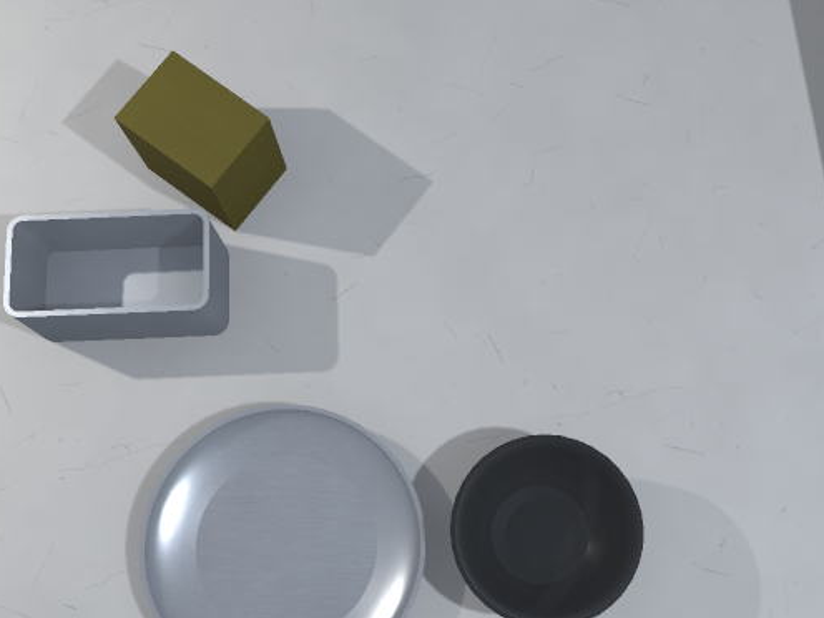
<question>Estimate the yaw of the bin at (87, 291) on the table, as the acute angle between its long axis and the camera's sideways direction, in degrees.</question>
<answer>2 deg</answer>
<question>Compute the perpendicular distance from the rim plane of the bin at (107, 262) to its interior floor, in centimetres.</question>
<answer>6 cm</answer>
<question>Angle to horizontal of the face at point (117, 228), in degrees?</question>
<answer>90 deg</answer>
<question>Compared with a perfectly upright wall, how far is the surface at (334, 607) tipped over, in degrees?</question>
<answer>90 deg</answer>
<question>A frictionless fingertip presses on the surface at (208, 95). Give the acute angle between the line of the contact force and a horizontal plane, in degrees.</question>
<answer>90 deg</answer>
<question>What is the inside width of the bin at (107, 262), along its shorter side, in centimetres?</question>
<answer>6 cm</answer>
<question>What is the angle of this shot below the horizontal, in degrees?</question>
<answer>73 deg</answer>
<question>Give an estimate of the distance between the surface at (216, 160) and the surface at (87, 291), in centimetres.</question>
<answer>14 cm</answer>
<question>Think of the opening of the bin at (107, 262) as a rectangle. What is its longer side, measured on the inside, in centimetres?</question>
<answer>12 cm</answer>
